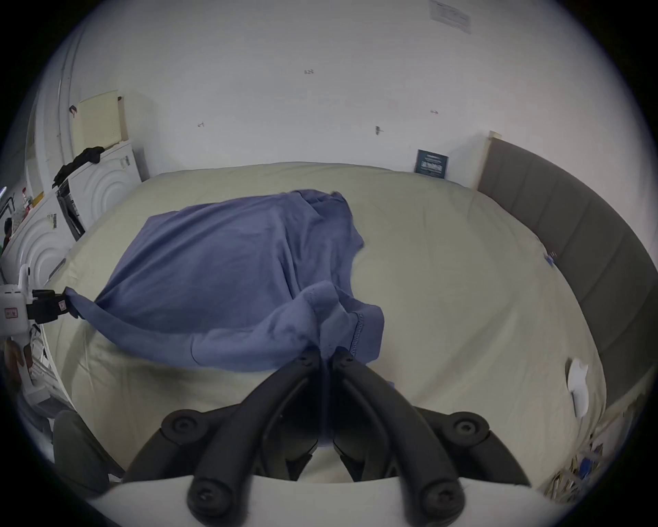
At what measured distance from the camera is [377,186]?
61.9 cm

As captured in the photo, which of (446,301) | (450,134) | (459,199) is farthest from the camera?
(450,134)

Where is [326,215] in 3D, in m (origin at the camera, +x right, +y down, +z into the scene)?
(-0.005, -0.106, 0.416)

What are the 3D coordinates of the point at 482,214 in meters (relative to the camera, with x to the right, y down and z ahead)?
(0.529, -0.169, 0.522)

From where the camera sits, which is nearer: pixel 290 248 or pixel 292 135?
pixel 290 248

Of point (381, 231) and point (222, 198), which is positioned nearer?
point (381, 231)

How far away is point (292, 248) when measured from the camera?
33.5cm

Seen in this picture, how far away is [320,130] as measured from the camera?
811mm

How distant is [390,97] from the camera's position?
26.09 inches

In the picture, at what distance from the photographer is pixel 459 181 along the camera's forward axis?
88.0 centimetres

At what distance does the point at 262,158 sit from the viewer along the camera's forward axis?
92.0cm

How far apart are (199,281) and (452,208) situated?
694 millimetres

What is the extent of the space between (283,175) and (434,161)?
77.0cm

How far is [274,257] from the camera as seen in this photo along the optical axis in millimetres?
317

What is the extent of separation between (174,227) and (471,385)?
63.8 centimetres

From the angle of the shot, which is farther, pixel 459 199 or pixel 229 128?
pixel 229 128

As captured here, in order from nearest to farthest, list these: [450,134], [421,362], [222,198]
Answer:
[421,362], [222,198], [450,134]

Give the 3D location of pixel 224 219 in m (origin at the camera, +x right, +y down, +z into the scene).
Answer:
(-0.245, -0.105, 0.406)

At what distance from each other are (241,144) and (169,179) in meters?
0.469

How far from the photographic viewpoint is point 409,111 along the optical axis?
694 millimetres

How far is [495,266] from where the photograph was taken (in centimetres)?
33.8

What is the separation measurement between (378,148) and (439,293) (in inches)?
33.03

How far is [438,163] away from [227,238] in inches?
40.92
